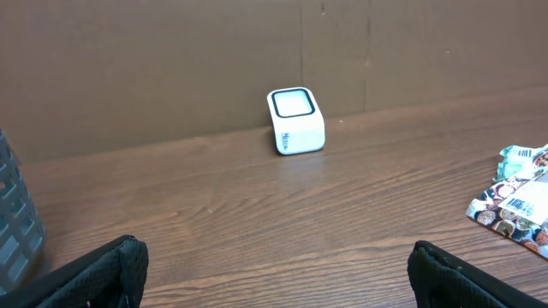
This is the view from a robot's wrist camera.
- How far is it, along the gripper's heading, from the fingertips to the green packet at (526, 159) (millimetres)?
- about 266 mm
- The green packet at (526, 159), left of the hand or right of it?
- right
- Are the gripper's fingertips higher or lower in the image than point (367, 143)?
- lower
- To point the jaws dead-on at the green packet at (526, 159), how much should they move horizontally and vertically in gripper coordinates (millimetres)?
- 343 mm to the right / 99 mm down
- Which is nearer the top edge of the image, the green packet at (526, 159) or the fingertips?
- the green packet at (526, 159)
